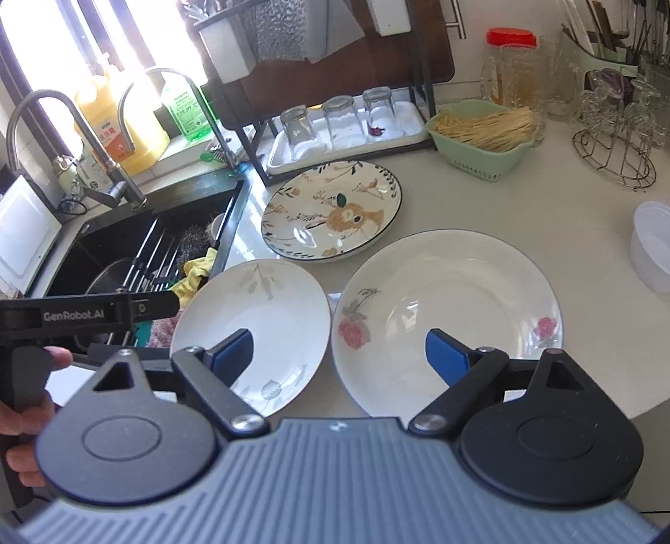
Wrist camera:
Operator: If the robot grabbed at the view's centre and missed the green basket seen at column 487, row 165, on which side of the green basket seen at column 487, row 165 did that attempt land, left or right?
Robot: left
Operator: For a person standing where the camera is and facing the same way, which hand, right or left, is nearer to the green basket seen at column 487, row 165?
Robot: right
